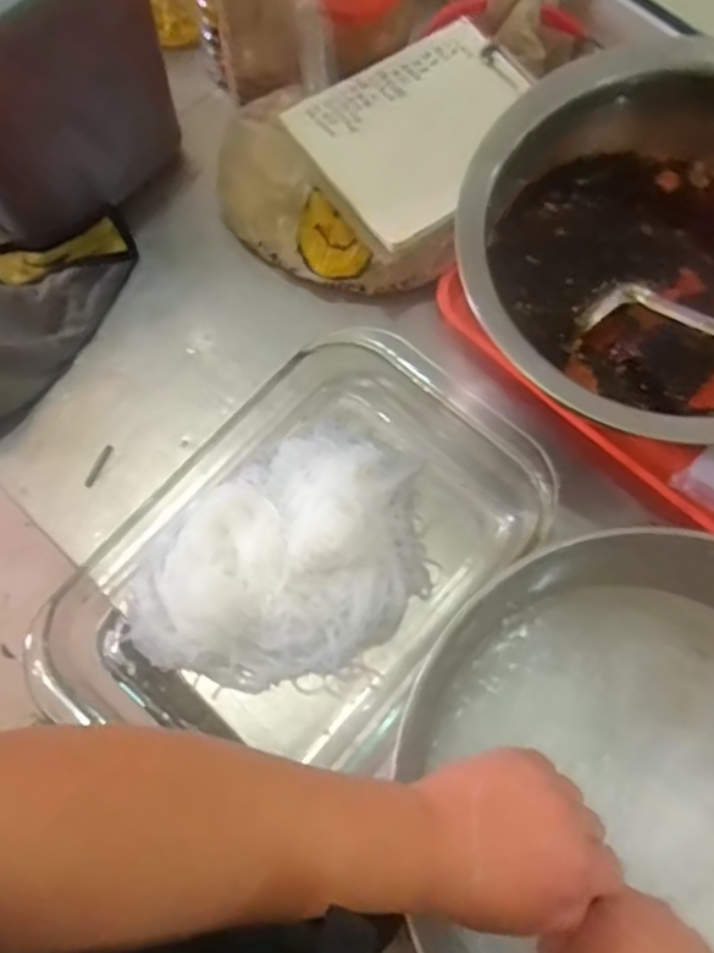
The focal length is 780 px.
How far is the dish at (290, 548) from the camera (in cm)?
59.6
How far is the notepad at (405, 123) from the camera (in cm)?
66.4
